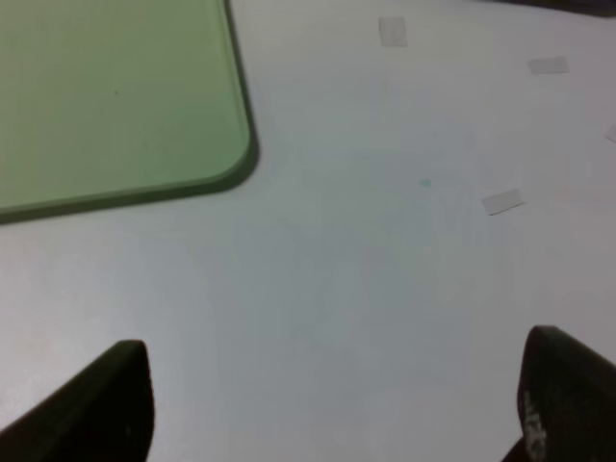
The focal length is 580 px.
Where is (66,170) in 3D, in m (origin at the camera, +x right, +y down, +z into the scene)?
(-0.133, -0.035, 0.319)

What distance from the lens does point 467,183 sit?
1.141 feet

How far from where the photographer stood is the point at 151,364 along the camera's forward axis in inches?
11.26

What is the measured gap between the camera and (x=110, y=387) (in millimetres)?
101

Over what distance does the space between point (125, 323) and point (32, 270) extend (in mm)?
57

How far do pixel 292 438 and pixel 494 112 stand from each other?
0.235 metres

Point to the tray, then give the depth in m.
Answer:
[107,96], 0.340 m

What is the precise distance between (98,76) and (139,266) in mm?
121

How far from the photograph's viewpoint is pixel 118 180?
1.049 ft

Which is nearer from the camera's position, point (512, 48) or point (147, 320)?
point (147, 320)

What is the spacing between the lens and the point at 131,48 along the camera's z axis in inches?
13.99

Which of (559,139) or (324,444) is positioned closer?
(324,444)

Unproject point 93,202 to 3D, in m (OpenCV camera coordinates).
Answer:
(-0.117, -0.018, 0.315)

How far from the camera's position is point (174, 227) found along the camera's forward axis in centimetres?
31.8

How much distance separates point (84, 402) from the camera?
9.5 cm

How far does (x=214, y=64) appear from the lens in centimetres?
35.8

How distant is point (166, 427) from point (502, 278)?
0.629 ft
